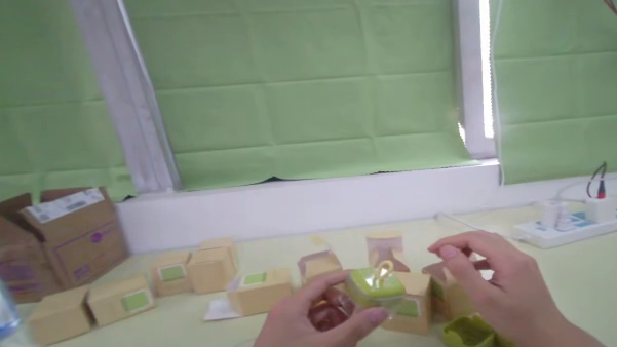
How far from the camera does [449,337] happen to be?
332 mm

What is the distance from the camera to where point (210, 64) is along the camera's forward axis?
797 millimetres

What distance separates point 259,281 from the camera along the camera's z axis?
472 mm

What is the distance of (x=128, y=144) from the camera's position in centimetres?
80.6

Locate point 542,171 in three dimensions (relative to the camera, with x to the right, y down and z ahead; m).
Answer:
(0.539, -0.005, 0.700)

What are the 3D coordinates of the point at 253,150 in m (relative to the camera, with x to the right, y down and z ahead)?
(-0.130, -0.077, 0.859)

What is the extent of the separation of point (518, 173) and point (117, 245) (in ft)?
2.90

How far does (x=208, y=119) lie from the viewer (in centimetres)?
83.8

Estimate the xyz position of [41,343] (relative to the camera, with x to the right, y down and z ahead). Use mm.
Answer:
(-335, 288, 489)

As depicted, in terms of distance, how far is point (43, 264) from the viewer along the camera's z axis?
0.60 metres

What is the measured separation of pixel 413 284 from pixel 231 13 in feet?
2.58

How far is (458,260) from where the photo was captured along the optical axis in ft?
0.88

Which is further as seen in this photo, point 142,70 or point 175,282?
point 142,70

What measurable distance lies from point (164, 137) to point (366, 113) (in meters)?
0.49

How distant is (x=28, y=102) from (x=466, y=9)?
103.3 centimetres

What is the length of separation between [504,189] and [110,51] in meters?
0.93

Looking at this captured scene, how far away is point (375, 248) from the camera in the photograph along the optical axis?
1.465 feet

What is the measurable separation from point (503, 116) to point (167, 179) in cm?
78.7

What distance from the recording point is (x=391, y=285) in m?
0.29

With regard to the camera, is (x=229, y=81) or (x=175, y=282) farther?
(x=229, y=81)
